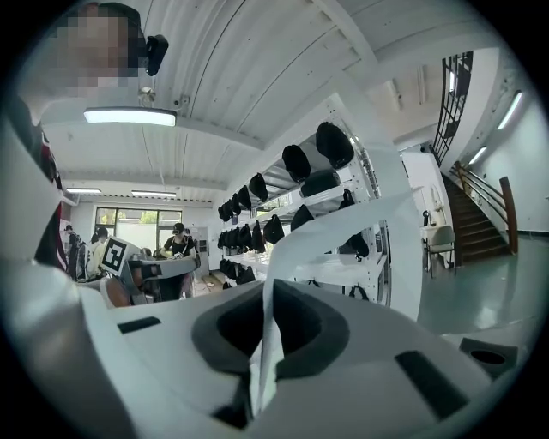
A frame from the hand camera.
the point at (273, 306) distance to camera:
9.5 centimetres
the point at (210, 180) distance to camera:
316.7 centimetres
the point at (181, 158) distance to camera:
206.3 centimetres
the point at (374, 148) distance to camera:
73.8 centimetres
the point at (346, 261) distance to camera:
78.9 centimetres
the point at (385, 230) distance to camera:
79.0 centimetres
